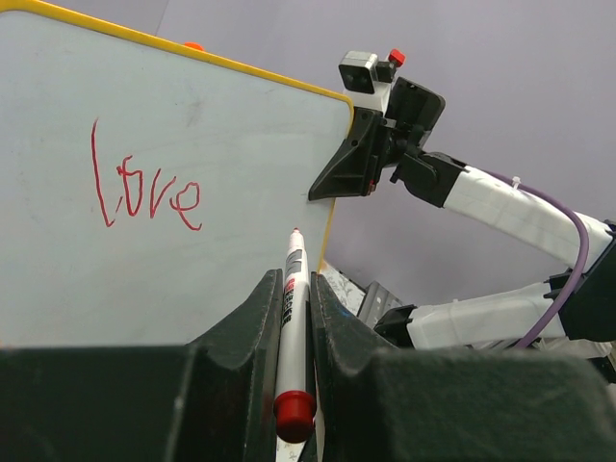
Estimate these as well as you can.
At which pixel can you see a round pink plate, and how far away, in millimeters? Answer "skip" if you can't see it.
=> skip
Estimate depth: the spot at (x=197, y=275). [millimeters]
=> 326 mm
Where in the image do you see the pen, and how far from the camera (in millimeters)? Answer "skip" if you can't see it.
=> (x=291, y=290), 135 mm
